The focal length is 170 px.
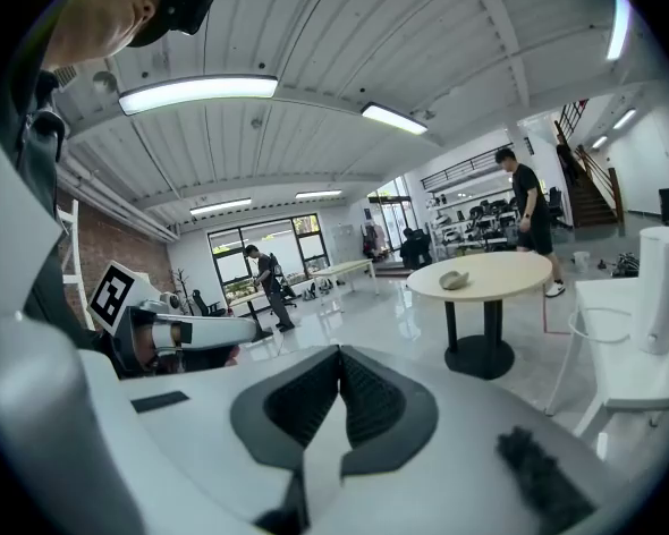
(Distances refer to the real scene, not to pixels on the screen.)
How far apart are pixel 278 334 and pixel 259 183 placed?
9.394 feet

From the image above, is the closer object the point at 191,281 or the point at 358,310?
the point at 358,310

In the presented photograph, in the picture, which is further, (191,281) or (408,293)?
(191,281)

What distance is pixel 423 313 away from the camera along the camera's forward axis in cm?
215.5

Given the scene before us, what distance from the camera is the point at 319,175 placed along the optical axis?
11.794ft

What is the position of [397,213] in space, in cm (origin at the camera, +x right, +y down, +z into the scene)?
(241.7, -207.5, 613.5)

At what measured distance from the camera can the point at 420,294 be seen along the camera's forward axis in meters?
0.932

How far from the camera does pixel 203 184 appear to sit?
2475 millimetres

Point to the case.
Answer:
(452, 279)

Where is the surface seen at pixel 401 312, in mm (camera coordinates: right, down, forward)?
(1016, 685, 2436)

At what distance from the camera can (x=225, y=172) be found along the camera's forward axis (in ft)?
8.054

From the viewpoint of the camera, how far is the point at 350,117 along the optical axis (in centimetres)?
195.8

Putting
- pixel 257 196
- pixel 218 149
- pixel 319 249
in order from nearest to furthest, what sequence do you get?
1. pixel 218 149
2. pixel 257 196
3. pixel 319 249

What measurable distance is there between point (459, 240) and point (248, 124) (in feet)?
13.322

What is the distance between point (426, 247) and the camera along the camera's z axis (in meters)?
3.012

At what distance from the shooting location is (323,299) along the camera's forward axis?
4.328m

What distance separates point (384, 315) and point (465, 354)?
1.421 m

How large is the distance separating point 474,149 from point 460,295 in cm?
962.6
